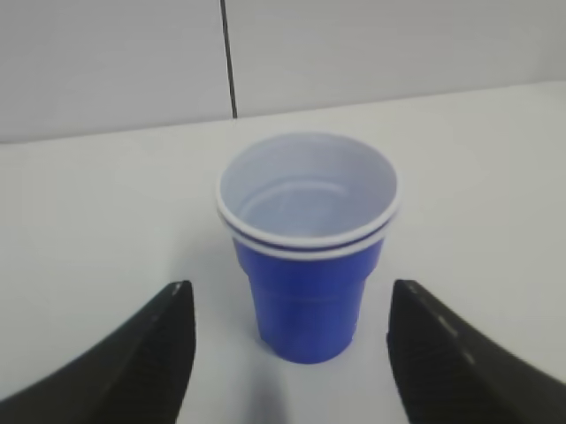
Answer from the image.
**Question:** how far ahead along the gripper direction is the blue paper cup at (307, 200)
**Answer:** 9.4 cm from the fingertips.

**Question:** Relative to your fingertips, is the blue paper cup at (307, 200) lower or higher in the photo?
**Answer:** In the photo, the blue paper cup at (307, 200) appears higher than the fingertips.

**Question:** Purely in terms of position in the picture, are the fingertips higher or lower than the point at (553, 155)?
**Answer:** The fingertips are lower in the picture.

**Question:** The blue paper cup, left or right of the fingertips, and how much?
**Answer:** Probably 0.9 cm right.

